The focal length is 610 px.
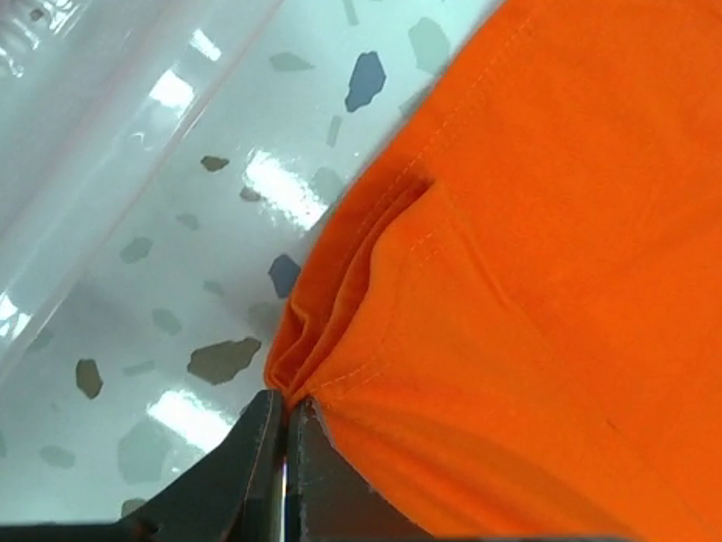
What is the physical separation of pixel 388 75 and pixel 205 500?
17.3 cm

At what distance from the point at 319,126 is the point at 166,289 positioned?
0.251ft

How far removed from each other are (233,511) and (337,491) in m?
0.016

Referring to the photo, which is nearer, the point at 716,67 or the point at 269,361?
the point at 269,361

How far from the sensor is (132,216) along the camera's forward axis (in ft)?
0.637

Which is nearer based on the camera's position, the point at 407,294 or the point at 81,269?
the point at 81,269

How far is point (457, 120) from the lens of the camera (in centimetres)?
22.8

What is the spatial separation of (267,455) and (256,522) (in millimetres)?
27

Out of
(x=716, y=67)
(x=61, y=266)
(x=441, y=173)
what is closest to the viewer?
(x=61, y=266)

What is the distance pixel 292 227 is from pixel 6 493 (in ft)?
0.432

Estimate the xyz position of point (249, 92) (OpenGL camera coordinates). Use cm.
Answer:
(-3.7, 5.9, -20.2)

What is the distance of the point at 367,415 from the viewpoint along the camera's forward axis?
213mm

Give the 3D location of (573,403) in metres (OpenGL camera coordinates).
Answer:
(0.087, -0.054, -0.251)

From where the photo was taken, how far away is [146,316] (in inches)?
7.83

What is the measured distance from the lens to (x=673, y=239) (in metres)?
0.263

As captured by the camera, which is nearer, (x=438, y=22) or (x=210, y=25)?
(x=210, y=25)

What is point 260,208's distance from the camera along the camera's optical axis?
208mm

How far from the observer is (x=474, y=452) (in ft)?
0.752

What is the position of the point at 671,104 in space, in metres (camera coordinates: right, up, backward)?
(0.126, 0.067, -0.257)

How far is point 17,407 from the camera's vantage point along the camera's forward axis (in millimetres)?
188

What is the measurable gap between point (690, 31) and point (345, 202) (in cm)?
16.1

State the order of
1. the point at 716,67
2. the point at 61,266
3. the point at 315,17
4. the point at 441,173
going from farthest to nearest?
the point at 716,67 > the point at 441,173 > the point at 315,17 > the point at 61,266

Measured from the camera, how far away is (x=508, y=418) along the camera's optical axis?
236 mm
